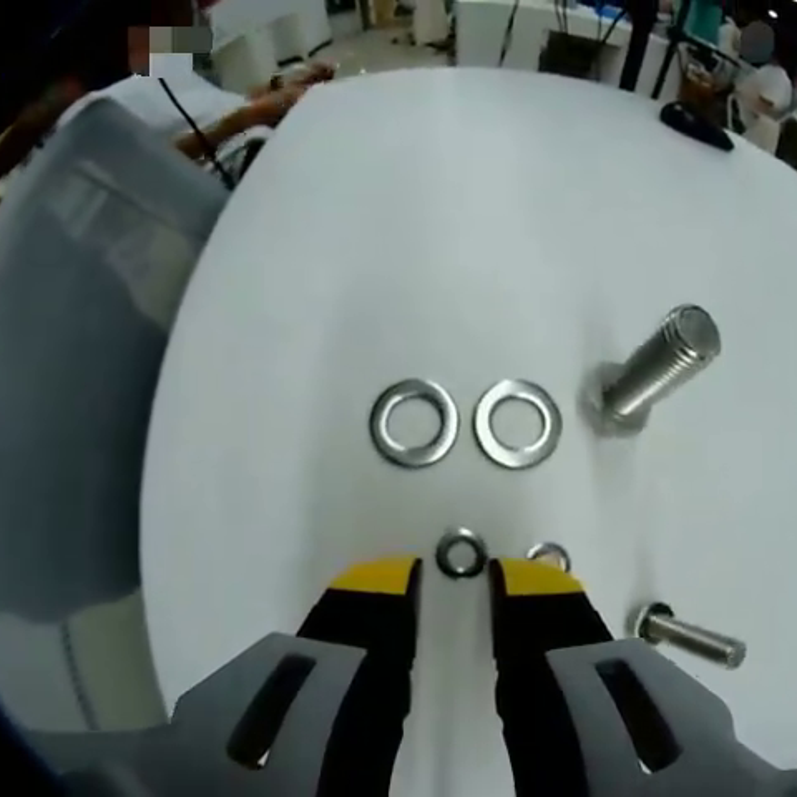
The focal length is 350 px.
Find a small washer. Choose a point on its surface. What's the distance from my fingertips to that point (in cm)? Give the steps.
Where the fingertips would meet: at (453, 567), depth ~ 12.5 cm
Small washer: at (462, 553), depth ~ 12.3 cm
Ahead = object depth - fingertip depth = 12.3 - 12.5 = -0.2 cm
Right of the fingertips ~ 0.3 cm
Down from the fingertips ~ -0.7 cm
Straight-line distance = sqrt(ahead**2 + right**2 + down**2) = sqrt((-0.2)**2 + 0.3**2 + (-0.7)**2) = 0.8 cm
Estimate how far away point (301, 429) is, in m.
0.140
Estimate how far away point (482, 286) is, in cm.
15.9
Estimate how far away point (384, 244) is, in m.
0.170
